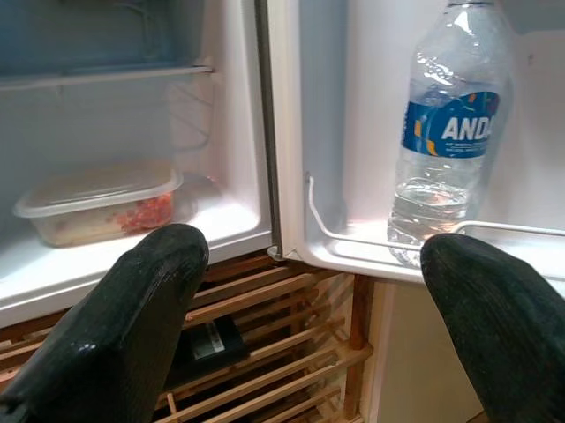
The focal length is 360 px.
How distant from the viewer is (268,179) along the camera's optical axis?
1.424ft

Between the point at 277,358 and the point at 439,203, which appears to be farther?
the point at 277,358

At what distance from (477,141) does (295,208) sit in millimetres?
148

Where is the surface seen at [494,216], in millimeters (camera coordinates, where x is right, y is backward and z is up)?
(184, -312, -4)

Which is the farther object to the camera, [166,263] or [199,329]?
[199,329]

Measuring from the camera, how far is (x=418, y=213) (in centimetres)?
28.7

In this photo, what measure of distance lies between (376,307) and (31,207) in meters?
0.478

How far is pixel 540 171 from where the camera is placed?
286 mm

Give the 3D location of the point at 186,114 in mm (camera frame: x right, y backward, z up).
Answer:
(-154, -558, 153)

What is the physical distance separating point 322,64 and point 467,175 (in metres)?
0.138

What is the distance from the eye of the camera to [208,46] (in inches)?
17.96

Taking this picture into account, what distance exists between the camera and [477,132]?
23.5 centimetres

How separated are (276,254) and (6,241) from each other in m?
0.347

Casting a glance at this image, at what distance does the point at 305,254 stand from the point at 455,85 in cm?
18.3

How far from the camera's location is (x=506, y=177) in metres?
0.297

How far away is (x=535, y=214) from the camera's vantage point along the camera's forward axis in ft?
0.988

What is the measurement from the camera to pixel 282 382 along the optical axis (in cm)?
55.0

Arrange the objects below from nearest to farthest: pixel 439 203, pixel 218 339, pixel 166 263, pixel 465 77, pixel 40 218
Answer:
pixel 166 263, pixel 465 77, pixel 439 203, pixel 40 218, pixel 218 339

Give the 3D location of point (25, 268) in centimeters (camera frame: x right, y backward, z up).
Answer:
(-29.4, -40.2, -6.3)

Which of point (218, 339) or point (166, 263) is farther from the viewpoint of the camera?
point (218, 339)

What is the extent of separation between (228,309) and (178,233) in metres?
0.322

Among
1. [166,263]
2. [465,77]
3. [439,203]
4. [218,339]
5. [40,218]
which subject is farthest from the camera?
[218,339]

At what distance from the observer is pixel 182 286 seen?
0.082m
